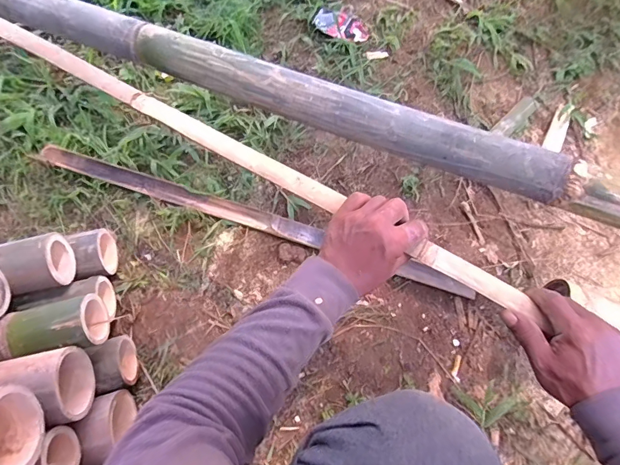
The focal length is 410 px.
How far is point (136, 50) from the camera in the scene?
2.185ft

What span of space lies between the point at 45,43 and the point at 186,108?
1.003 feet

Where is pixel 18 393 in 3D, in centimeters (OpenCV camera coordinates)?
(-29.3, 16.2, 41.1)

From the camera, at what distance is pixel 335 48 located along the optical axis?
0.901 m

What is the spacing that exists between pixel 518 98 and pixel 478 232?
1.098 ft

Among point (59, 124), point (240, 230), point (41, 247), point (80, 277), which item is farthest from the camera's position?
point (59, 124)

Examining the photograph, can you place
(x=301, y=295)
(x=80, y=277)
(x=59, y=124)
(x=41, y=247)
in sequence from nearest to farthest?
(x=301, y=295) < (x=41, y=247) < (x=80, y=277) < (x=59, y=124)

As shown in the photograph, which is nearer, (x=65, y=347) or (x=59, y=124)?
(x=65, y=347)

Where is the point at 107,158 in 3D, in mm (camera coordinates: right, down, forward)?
(-400, -146, 807)

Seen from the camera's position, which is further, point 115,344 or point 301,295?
point 115,344

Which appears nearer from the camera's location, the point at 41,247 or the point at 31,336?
the point at 31,336

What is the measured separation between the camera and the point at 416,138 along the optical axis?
0.537 meters

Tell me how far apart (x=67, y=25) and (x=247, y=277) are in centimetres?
53.8

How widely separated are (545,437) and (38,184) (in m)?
0.992

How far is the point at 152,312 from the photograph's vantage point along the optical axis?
693 mm

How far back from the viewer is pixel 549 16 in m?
0.952

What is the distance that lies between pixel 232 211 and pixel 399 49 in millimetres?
524

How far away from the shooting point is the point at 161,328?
679 mm

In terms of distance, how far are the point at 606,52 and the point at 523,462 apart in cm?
86.7

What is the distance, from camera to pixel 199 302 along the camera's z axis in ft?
2.287

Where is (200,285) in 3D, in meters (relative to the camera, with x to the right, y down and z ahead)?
(-0.191, 0.092, 0.710)

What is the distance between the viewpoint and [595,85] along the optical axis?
2.889ft

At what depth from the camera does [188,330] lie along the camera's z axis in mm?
679
